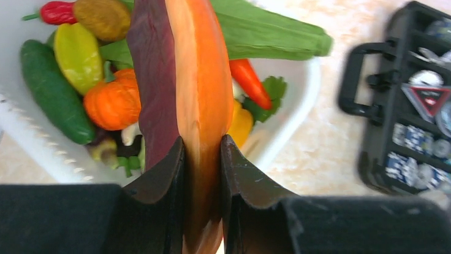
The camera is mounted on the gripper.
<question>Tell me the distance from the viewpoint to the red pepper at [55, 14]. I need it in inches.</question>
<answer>12.7</answer>
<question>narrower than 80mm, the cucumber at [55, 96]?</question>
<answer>Yep.</answer>
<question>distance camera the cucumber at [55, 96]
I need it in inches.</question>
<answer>11.4</answer>
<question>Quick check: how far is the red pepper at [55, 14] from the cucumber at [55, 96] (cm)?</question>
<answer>10.9</answer>
